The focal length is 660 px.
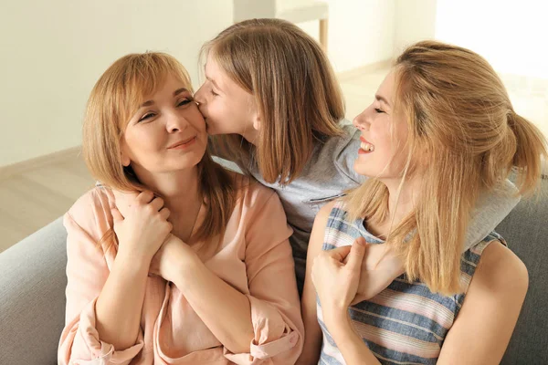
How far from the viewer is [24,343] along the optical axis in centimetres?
146

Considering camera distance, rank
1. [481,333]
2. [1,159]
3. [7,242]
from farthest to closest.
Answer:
[1,159], [7,242], [481,333]

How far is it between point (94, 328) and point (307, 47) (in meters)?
0.75

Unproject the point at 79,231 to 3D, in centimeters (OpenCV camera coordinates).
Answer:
(-43, 11, 145)

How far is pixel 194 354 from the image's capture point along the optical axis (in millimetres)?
1357

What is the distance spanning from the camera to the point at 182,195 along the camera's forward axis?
1491 mm

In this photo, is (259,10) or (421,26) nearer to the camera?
(259,10)

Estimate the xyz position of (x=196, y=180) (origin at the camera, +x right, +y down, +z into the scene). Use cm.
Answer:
(-18, -1, 151)

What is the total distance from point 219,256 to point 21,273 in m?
0.48

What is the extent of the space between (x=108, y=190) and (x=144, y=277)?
0.27 metres

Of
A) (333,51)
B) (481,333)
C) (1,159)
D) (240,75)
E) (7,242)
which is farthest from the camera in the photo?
(333,51)

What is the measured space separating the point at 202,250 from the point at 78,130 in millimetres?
2693

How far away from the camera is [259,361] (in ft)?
4.42

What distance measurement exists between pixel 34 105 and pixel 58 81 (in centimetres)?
20

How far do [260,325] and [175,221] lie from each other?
1.05ft

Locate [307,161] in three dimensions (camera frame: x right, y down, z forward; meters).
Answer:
(0.08, -0.05, 1.53)

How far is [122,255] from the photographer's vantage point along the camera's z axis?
1349 millimetres

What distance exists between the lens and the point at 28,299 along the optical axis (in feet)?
4.90

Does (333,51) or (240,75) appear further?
(333,51)

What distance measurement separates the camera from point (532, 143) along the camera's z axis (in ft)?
3.92

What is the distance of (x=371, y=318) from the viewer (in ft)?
4.32

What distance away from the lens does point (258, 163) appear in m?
1.55

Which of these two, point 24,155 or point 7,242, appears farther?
point 24,155
